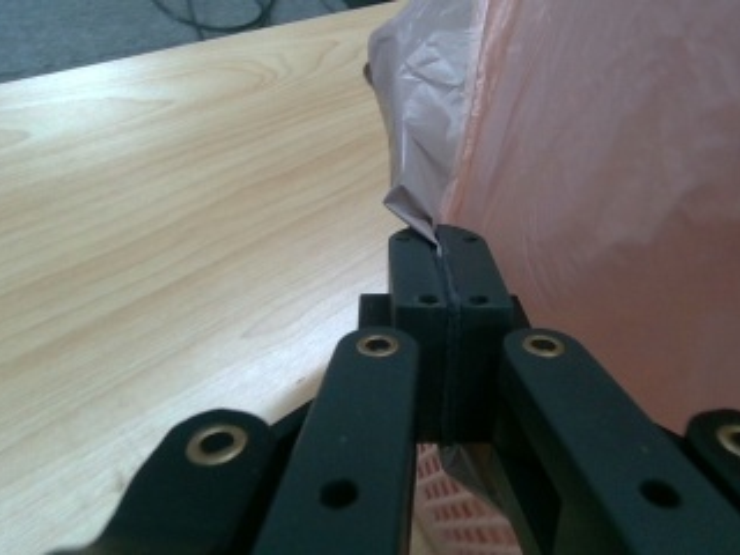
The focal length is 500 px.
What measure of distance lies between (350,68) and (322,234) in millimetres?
170

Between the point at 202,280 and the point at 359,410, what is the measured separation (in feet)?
0.774

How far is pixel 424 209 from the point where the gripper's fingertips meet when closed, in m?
0.025

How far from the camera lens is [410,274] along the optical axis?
9.7 centimetres

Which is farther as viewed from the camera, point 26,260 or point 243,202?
point 243,202

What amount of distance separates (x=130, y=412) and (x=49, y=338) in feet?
0.173

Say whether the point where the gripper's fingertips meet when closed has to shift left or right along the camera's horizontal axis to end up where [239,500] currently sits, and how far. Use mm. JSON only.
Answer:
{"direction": "left", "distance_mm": 25}

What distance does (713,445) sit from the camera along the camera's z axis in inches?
2.25

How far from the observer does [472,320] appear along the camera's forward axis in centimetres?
8.4

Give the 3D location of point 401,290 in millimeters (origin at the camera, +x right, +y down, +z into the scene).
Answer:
(6, 2, 91)

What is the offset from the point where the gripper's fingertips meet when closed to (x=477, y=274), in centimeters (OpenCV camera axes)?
(0.9, 0.4, -1.2)

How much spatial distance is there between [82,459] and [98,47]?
121.7 cm

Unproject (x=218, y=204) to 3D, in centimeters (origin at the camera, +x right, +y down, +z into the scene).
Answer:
(-9.0, -4.4, 30.7)

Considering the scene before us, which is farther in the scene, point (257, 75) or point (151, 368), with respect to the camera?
point (257, 75)

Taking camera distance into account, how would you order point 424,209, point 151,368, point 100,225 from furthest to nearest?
point 100,225 > point 151,368 > point 424,209

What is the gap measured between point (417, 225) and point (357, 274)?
0.617 feet

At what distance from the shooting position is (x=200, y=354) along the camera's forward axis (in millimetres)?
260

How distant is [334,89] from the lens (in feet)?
1.283

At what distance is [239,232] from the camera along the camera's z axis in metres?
0.302

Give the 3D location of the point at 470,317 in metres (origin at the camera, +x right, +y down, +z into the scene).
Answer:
(0.017, 0.007, 0.084)

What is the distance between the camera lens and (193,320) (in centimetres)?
26.8

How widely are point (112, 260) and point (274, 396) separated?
0.112 m

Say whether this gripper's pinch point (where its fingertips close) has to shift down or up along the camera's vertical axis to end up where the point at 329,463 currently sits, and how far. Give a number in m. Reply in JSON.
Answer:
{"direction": "down", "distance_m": 0.025}

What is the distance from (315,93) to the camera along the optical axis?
381 millimetres

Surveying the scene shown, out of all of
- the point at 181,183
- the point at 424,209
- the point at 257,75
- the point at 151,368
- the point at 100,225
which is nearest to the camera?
the point at 424,209

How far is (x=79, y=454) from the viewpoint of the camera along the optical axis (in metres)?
0.224

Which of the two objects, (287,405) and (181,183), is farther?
(181,183)
